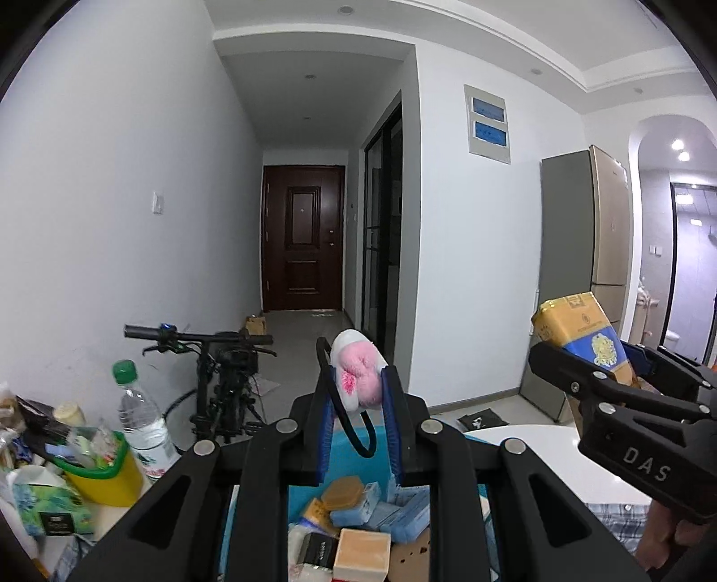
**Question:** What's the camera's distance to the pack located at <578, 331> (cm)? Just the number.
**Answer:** 11.0

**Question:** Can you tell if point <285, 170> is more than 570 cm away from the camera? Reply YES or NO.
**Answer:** NO

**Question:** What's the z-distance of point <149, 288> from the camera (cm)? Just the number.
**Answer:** 88.9

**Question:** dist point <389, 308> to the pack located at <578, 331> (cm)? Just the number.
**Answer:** 234.5

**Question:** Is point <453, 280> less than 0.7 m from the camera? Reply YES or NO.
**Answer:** NO

